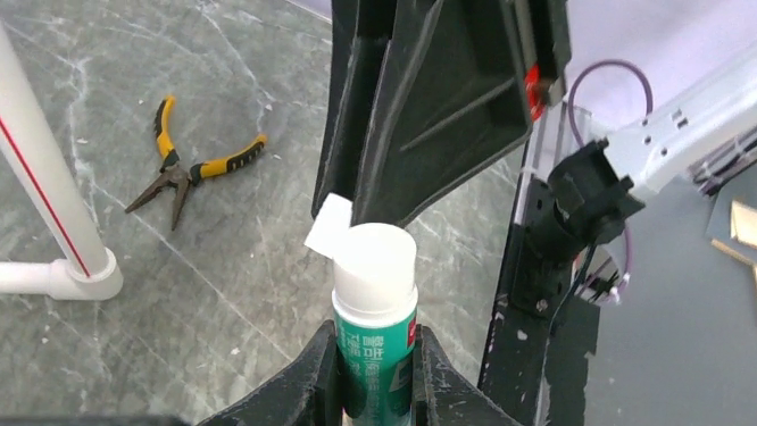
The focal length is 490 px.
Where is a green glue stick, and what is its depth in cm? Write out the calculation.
Pixel: (375, 292)
Edge pixels: (338, 342), (414, 342)
Apparent span = 414 − 338 = 76 px
Real span ≈ 1.7 cm
Distance from the camera = focal length × real span ÷ apparent span = 490 × 1.7 ÷ 76 = 11.0 cm
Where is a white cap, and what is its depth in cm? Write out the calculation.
Pixel: (375, 252)
Edge pixels: (375, 224), (375, 318)
Apparent span = 318 − 224 = 94 px
Real span ≈ 2.0 cm
Distance from the camera = focal length × real span ÷ apparent span = 490 × 2.0 ÷ 94 = 10.4 cm
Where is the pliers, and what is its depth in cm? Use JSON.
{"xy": [179, 178], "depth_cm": 47.9}
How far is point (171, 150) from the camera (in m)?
0.490
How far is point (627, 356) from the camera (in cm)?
55.6
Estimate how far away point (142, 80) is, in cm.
53.7
